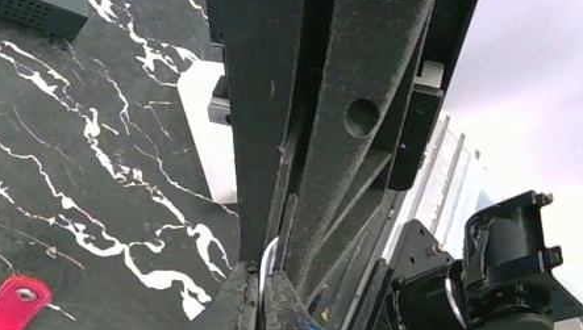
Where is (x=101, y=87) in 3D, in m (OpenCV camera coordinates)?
(-0.125, -0.051, 0.375)

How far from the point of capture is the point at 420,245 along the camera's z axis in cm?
52.3

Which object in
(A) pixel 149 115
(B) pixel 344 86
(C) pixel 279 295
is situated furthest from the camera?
(A) pixel 149 115

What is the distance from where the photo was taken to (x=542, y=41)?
589 millimetres

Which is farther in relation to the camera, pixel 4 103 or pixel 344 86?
pixel 4 103

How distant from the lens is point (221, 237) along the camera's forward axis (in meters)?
0.384

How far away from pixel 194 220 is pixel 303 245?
0.235 metres

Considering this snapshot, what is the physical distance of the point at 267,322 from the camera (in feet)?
0.342

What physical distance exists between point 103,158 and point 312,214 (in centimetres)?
23.7

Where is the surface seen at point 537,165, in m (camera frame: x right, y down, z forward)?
(0.285, 0.001, 0.671)

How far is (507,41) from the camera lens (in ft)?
1.975

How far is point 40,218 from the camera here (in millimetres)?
305

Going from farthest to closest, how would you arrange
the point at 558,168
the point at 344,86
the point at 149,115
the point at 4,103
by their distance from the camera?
the point at 558,168, the point at 149,115, the point at 4,103, the point at 344,86

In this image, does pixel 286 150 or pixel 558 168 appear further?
pixel 558 168

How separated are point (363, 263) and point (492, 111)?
281 mm

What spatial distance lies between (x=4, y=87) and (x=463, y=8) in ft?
0.891

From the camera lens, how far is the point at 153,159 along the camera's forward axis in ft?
1.231

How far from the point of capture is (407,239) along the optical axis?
51.8 centimetres

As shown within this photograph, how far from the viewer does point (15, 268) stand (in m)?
0.284

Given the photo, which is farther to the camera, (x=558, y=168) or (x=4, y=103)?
(x=558, y=168)

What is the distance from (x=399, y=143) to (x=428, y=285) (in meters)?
0.277

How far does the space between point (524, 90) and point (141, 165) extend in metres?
0.439

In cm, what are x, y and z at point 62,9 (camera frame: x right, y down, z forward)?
(-14.1, -9.5, 35.2)
